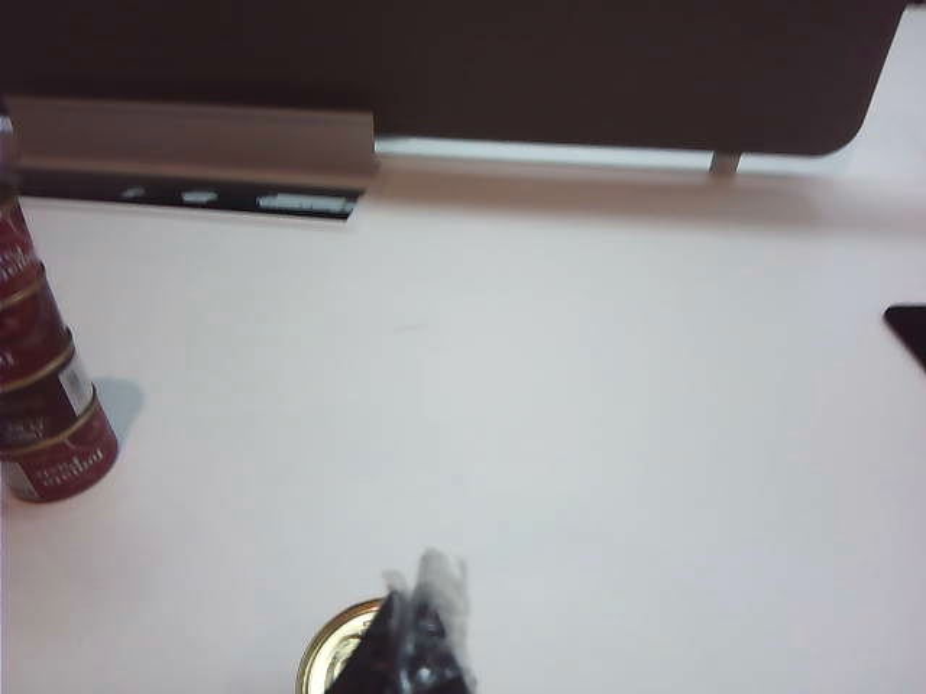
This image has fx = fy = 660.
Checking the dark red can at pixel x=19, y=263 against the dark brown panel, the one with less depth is the dark red can.
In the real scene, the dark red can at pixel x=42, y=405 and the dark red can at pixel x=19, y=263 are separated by 6.7 cm, point to point.
